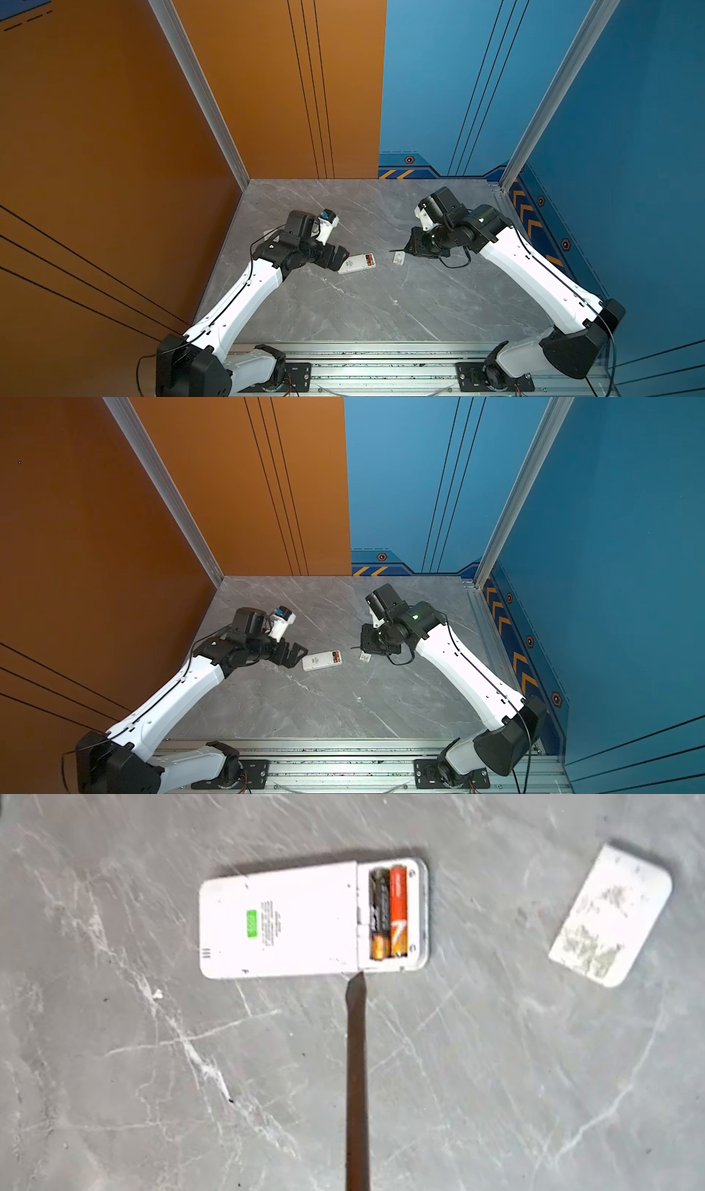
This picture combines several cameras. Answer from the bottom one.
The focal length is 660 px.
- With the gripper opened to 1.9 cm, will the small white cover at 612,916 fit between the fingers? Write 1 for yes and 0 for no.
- 0
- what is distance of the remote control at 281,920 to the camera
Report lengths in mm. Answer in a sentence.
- Along the camera's viewing axis, the remote control at 281,920 is 371 mm out.
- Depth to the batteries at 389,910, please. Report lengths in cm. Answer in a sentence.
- The depth of the batteries at 389,910 is 35.0 cm.
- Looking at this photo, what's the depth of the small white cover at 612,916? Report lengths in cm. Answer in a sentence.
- From the viewpoint of this photo, the small white cover at 612,916 is 30.8 cm away.
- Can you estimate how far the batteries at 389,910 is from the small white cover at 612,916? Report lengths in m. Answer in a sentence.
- The small white cover at 612,916 and the batteries at 389,910 sit about 0.111 m from each other.
